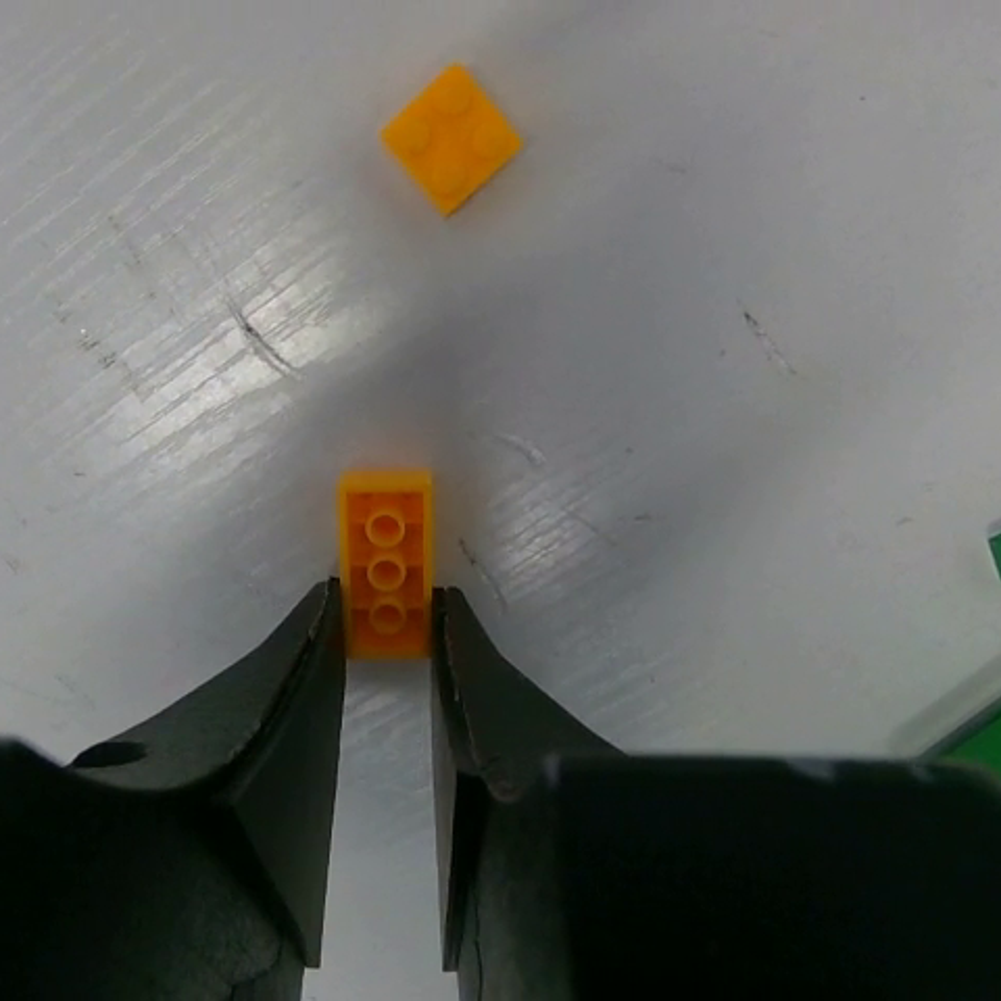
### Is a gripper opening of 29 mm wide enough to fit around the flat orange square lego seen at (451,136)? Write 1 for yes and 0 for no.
1

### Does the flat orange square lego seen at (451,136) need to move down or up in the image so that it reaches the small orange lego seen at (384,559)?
down

